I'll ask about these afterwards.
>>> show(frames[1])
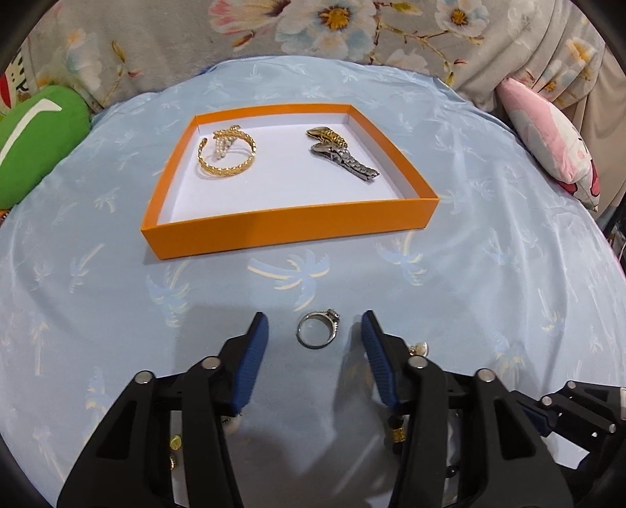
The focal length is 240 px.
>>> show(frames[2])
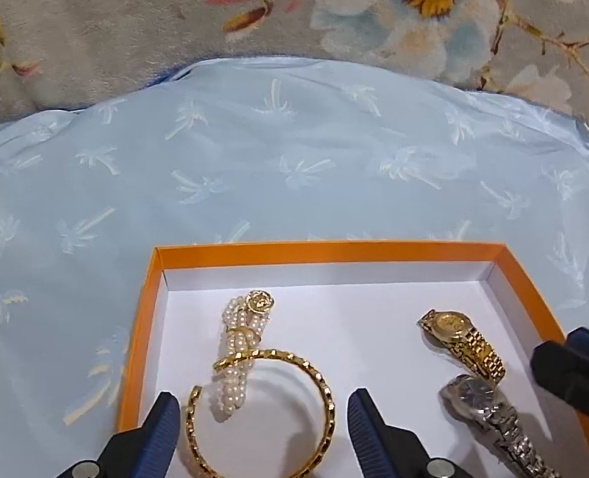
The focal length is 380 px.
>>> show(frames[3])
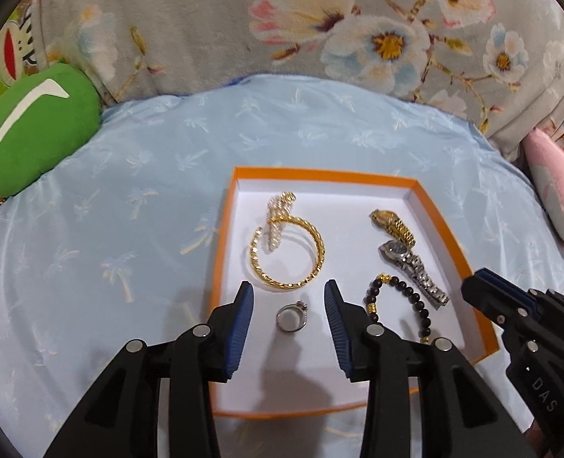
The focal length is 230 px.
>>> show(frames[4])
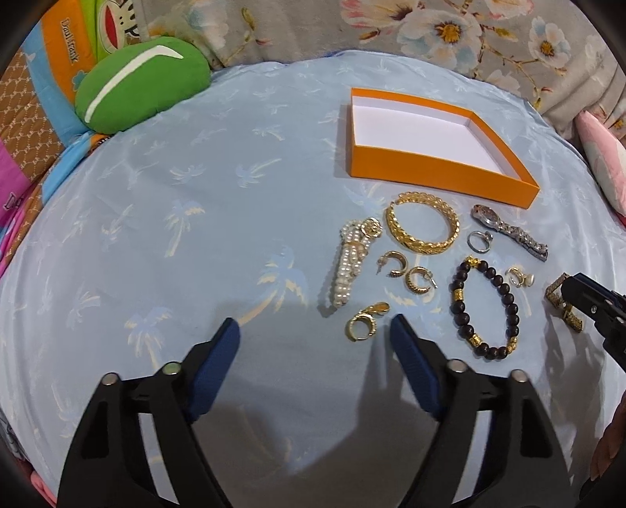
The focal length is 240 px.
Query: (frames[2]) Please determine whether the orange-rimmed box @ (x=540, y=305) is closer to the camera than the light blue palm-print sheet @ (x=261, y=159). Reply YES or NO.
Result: YES.
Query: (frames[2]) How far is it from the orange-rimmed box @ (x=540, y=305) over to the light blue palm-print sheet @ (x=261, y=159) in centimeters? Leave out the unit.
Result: 23.4
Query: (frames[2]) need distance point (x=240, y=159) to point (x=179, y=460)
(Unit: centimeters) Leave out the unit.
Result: 23.8
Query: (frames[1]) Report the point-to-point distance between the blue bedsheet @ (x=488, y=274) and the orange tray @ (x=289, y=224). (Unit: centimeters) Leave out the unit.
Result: 16.1
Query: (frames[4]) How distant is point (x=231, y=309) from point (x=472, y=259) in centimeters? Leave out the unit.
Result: 16.2
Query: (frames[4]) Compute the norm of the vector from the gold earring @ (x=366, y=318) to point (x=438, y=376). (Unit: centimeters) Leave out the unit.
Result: 6.0
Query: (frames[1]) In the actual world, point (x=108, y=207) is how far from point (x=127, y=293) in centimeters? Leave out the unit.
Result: 12.2
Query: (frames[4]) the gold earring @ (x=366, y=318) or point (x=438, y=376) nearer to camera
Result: point (x=438, y=376)
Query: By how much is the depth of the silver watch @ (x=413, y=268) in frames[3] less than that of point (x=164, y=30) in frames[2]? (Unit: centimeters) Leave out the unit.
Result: 16.7
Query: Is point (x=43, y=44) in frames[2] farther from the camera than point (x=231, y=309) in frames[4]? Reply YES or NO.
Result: YES.
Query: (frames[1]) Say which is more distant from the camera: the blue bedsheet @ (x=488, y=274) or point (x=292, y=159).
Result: point (x=292, y=159)
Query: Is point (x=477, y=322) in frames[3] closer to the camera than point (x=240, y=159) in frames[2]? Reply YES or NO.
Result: YES.
